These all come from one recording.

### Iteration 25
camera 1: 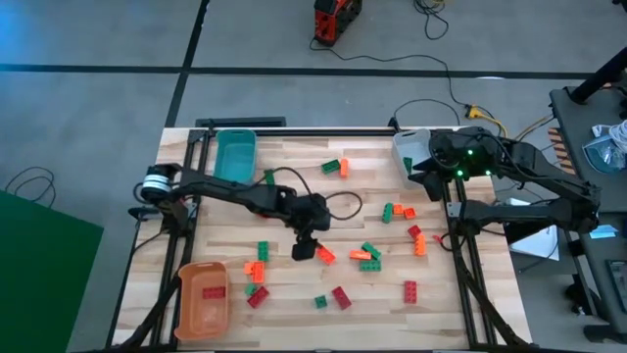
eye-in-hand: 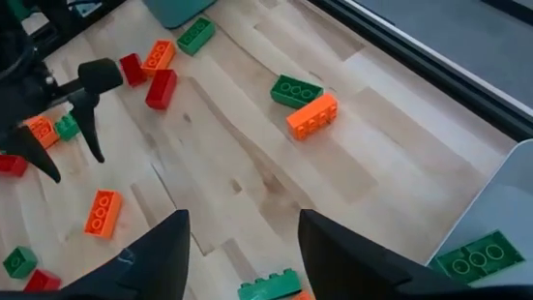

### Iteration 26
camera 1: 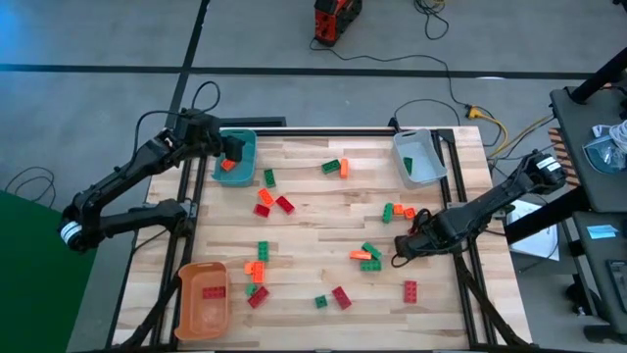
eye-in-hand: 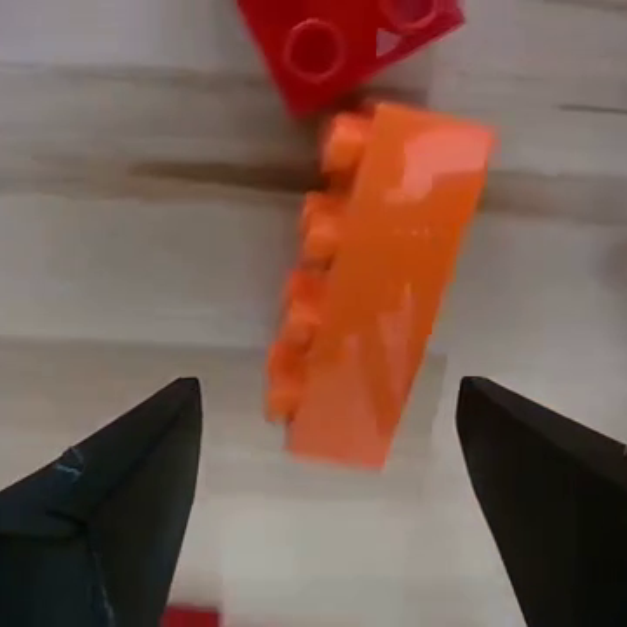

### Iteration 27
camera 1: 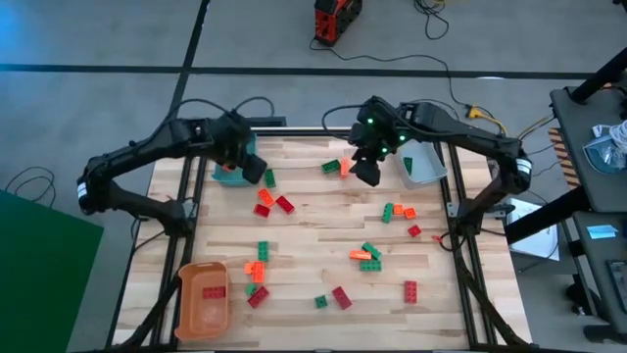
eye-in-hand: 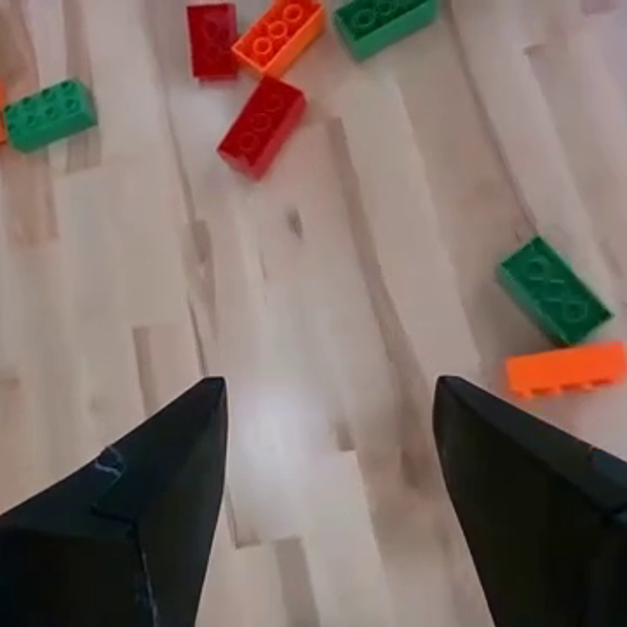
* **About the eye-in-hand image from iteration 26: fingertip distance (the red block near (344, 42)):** 2.5 inches.
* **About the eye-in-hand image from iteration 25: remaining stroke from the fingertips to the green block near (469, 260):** 5.6 inches.
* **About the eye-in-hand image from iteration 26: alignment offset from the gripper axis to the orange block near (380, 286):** 0.2 inches to the right and 1.0 inches up.
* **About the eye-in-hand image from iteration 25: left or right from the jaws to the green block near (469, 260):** Right.
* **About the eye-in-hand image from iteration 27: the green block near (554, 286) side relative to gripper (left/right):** Right.
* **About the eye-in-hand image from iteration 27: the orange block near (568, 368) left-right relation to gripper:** Right.
